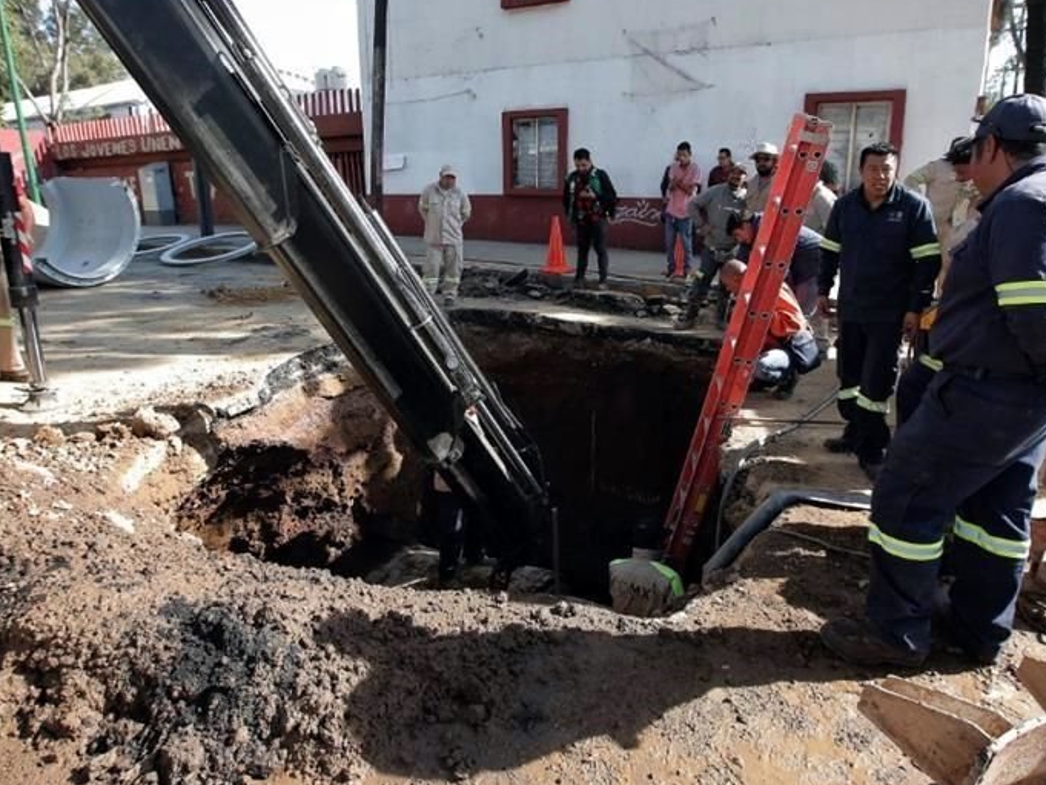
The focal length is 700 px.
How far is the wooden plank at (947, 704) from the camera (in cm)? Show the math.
Edge pixels: (891, 677), (1007, 730)
Actual size: about 31.5 cm
Size in pixels = sqrt((1007 - 891)^2 + (730 - 677)^2) = 128 px
Depth = focal length * actual size / size in pixels = 700 * 31.5 / 128 = 172.3 cm
